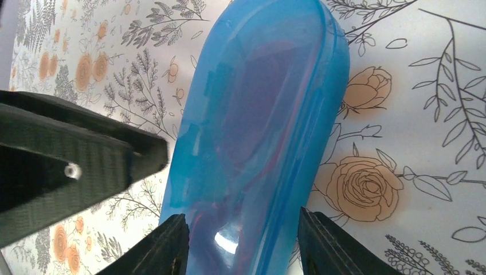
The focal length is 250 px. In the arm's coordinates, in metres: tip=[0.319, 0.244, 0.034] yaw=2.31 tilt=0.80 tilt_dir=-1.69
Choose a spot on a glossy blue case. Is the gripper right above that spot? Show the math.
Glossy blue case: at (270, 79)
Spot straight below the gripper: (274, 218)
Offset right in the image ≈ -0.001 m
Offset up in the image ≈ 0.066 m
Image right, in the arm's axes = (cos(yaw), sin(yaw)) = (cos(2.31), sin(2.31)) = (-0.674, 0.739)
Image up, in the arm's axes = (-sin(yaw), cos(yaw)) = (-0.739, -0.674)
Move = offset right × image right + offset up × image up = -0.001 × (-0.674, 0.739) + 0.066 × (-0.739, -0.674) = (-0.048, -0.045) m
Target = tip + move = (0.319, 0.244) + (-0.048, -0.045) = (0.271, 0.199) m
Length of the move = √((-0.048)² + (-0.045)²) = 0.066 m
Lined up (within 0.02 m)? 0.066 ≥ 0.02, so no
